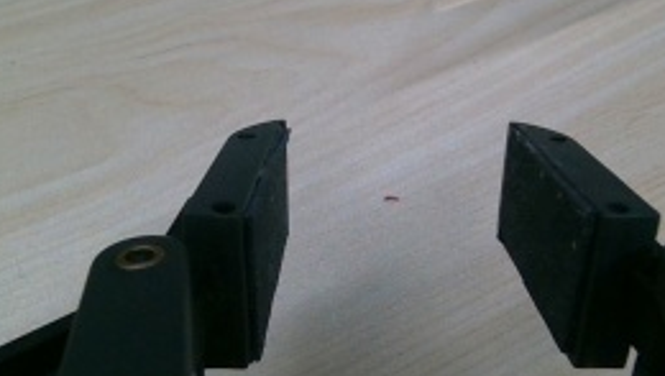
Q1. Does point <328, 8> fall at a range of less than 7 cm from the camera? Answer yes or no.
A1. No

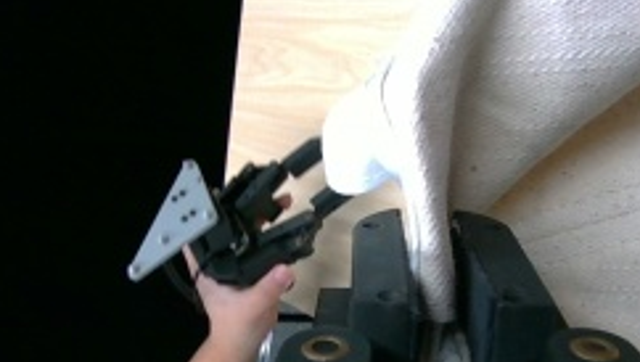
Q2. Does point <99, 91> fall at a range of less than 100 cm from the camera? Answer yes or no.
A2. Yes

